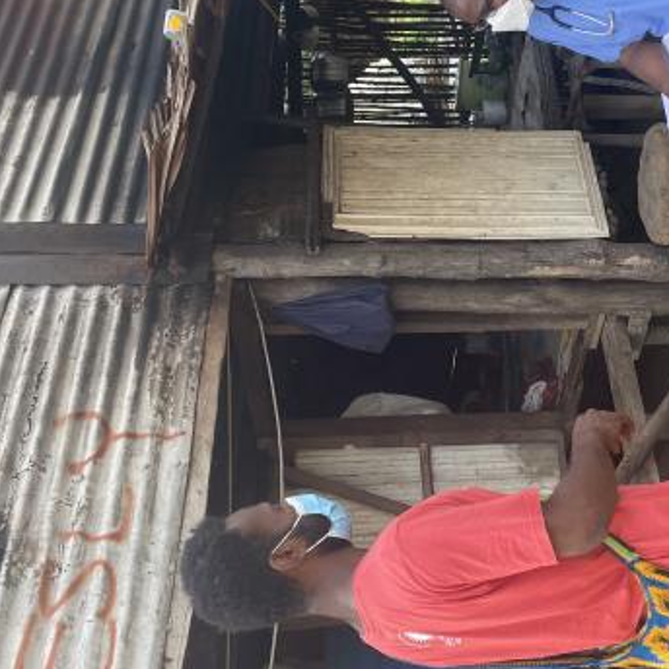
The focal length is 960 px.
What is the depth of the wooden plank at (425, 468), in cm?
517.0
